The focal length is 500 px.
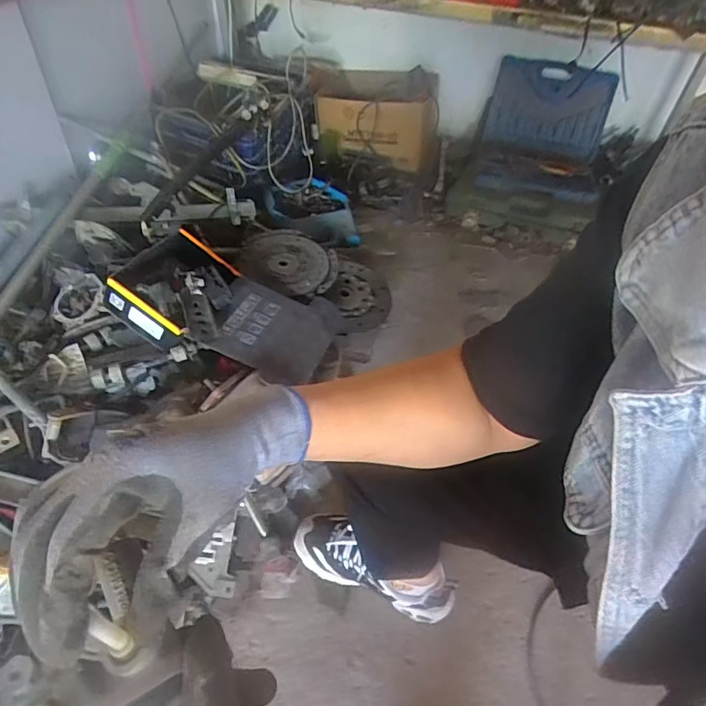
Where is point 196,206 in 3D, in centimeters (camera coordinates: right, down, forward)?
(-37.6, -35.1, 119.1)

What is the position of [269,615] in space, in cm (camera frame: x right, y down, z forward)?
(-13.1, 41.1, 77.9)

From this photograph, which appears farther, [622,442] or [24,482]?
[24,482]

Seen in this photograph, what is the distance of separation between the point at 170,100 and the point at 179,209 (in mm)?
444

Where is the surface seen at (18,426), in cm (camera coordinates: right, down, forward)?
(-57.7, 12.6, 85.8)

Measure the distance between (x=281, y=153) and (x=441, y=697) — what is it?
1360 mm

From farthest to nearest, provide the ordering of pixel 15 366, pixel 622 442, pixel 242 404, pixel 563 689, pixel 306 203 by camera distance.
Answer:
1. pixel 306 203
2. pixel 15 366
3. pixel 563 689
4. pixel 242 404
5. pixel 622 442

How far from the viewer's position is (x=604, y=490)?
0.877 ft

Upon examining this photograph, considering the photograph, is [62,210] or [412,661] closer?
[412,661]

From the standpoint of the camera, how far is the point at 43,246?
41.95 inches

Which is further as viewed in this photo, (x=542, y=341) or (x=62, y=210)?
(x=62, y=210)

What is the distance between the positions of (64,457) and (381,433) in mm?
668

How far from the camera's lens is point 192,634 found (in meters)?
0.249

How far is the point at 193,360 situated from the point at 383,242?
0.676 meters

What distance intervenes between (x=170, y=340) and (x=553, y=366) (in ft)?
2.368

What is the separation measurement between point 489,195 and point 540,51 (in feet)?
1.664

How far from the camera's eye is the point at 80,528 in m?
0.230

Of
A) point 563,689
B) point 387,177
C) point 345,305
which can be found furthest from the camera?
point 387,177

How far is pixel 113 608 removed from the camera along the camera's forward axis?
0.267 metres

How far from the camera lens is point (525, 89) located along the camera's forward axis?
1631mm

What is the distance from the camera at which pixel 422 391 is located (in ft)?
1.204

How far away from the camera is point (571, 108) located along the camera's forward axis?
156.8 centimetres

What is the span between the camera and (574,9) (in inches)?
50.33
